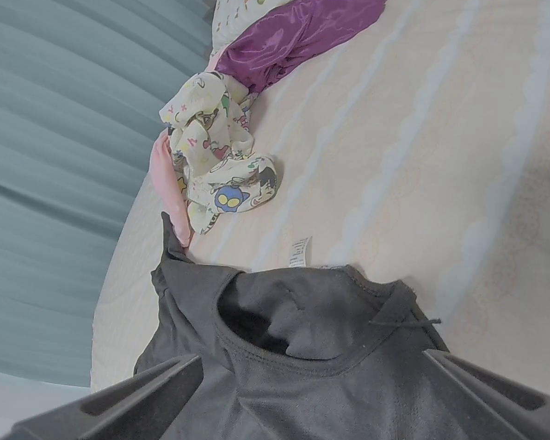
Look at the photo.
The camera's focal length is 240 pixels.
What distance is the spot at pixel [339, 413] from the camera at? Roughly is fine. Around 0.11 m.
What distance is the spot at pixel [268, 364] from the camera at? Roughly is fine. Around 0.15 m.
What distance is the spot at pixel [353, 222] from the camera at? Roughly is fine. Around 0.16 m.
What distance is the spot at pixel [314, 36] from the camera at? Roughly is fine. Around 0.28 m.
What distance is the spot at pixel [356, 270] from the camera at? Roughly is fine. Around 0.15 m.
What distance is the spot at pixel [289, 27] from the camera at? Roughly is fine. Around 0.29 m.
